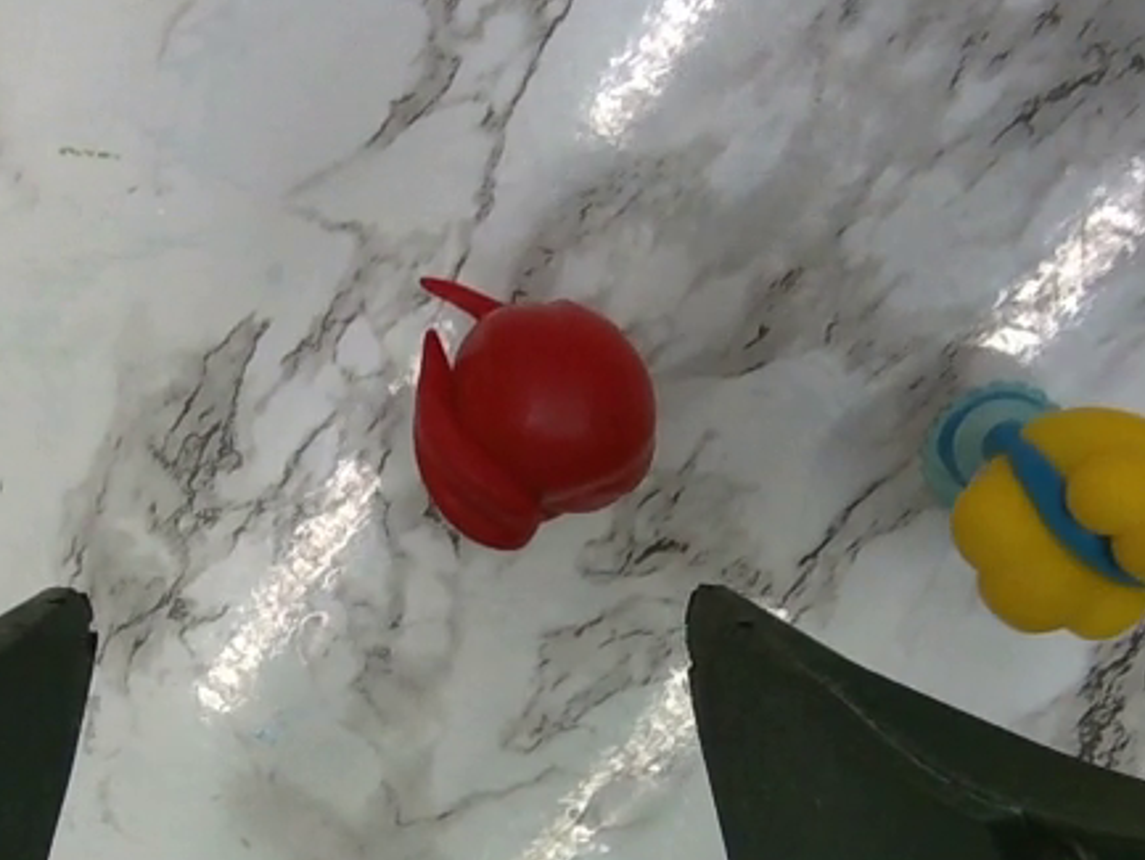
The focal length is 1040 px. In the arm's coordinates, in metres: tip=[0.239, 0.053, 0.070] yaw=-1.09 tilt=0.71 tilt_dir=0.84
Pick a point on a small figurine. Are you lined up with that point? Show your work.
Small figurine: at (1082, 509)
Spot straight below the gripper: (481, 517)
Error right in the picture: about 0.090 m
Error up in the picture: about 0.019 m
Picture right, in the arm's axes = (cos(yaw), sin(yaw)) = (cos(-1.09), sin(-1.09)) = (0.462, -0.887)
Picture up, in the arm's axes = (-sin(yaw), cos(yaw)) = (0.887, 0.462)
Move = error right * picture right + error up * picture up = 0.090 * (0.462, -0.887) + 0.019 * (0.887, 0.462) = (0.058, -0.071) m
Target = tip + move = (0.239, 0.053) + (0.058, -0.071) = (0.297, -0.018) m
Length of the move = sqrt(0.058^2 + (-0.071)^2) = 0.092 m
Lined up (within 0.02 m)? 0.092 >= 0.02, so no
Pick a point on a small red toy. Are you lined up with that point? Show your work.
Small red toy: at (535, 430)
Spot straight below the gripper: (481, 517)
Error right in the picture: about 0.020 m
Error up in the picture: about 0.026 m
Picture right, in the arm's axes = (cos(yaw), sin(yaw)) = (cos(-1.09), sin(-1.09)) = (0.462, -0.887)
Picture up, in the arm's axes = (-sin(yaw), cos(yaw)) = (0.887, 0.462)
Move = error right * picture right + error up * picture up = 0.020 * (0.462, -0.887) + 0.026 * (0.887, 0.462) = (0.032, -0.006) m
Target = tip + move = (0.239, 0.053) + (0.032, -0.006) = (0.271, 0.047) m
Length of the move = sqrt(0.032^2 + (-0.006)^2) = 0.033 m
Lined up (within 0.02 m)? 0.033 >= 0.02, so no
